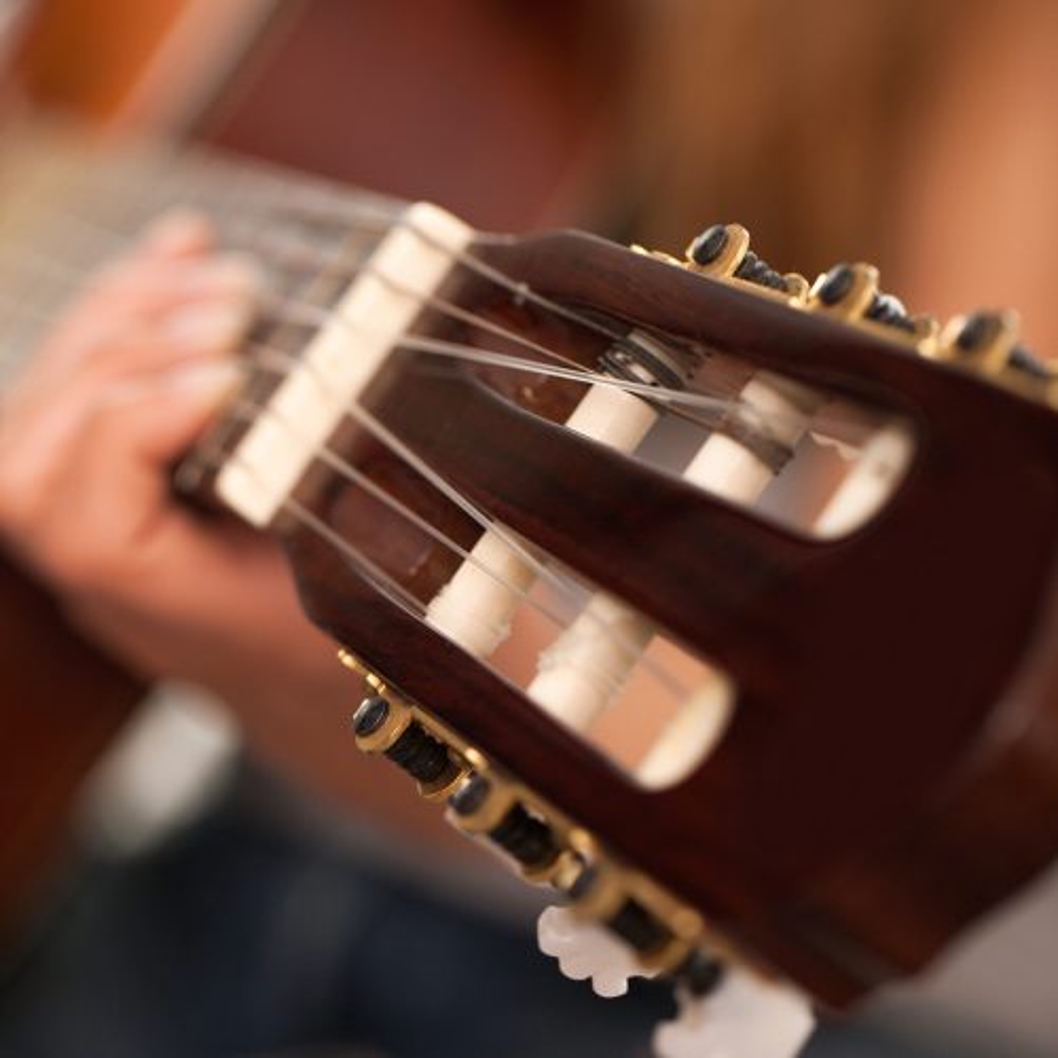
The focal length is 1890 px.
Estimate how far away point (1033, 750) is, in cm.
28.3
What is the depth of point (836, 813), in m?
0.300
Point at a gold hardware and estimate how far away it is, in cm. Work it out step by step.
Pixel: (559, 828)
Opposite edges: (339, 659), (745, 963)
Apparent span = √((745 - 339)² + (963 - 659)²) = 507 px
Physical span ≈ 9.0 cm
Depth = focal length × physical span / apparent span = 1890 × 9.0 / 507 = 33.6 cm
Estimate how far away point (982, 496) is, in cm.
30.0
